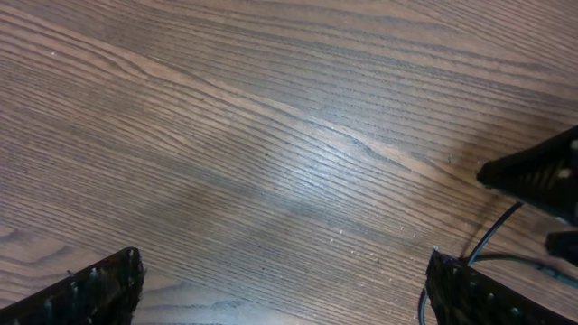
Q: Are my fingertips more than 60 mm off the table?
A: yes
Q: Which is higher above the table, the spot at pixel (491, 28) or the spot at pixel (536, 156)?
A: It's the spot at pixel (536, 156).
